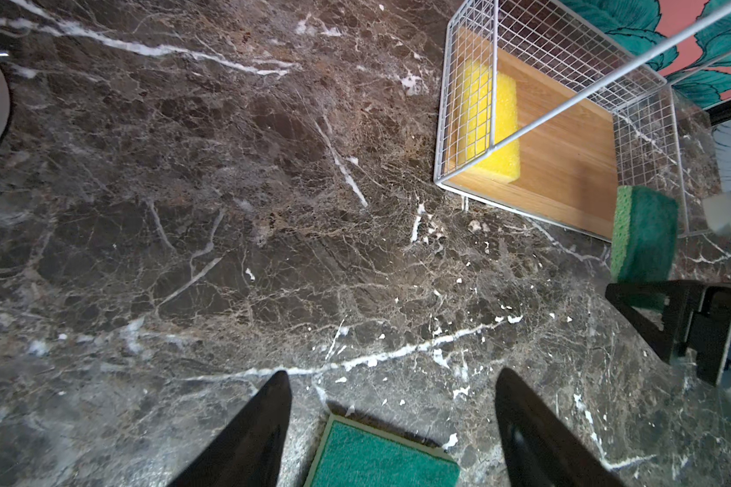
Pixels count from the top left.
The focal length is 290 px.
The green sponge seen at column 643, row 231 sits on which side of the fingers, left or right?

Right.

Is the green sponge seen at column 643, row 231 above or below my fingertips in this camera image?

Above.

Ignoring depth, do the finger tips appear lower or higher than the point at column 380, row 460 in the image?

Higher.

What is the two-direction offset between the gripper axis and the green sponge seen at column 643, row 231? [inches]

10.0 inches to the right, 2.2 inches down.

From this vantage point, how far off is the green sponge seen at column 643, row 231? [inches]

11.5 inches.

